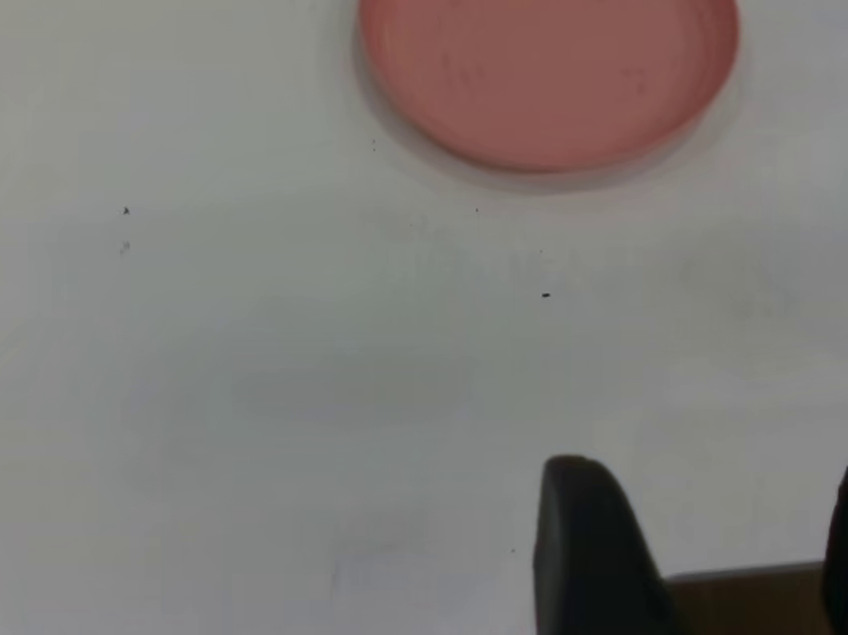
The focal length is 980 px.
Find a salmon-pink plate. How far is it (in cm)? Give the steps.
Position in the image: (547, 37)
Edge pixels: (361, 40), (739, 40)
Size in pixels = 739 - 361 = 378 px
True size ≈ 19.8 cm
Depth = focal length * true size / size in pixels = 980 * 19.8 / 378 = 51.3 cm
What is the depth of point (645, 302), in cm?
46.9
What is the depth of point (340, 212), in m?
0.495
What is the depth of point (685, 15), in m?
0.538
